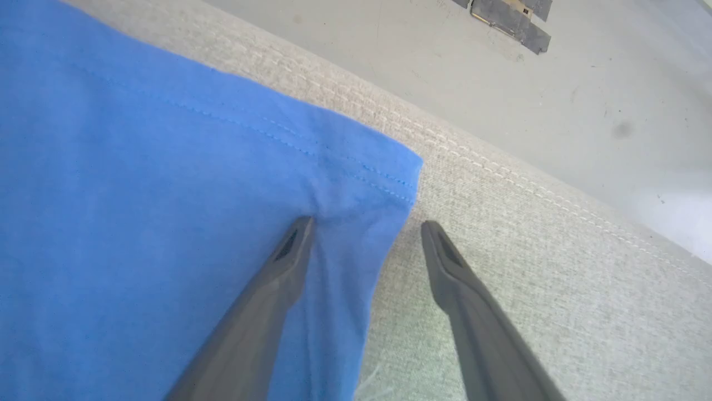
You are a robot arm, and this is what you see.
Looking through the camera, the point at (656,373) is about 14 centimetres away.
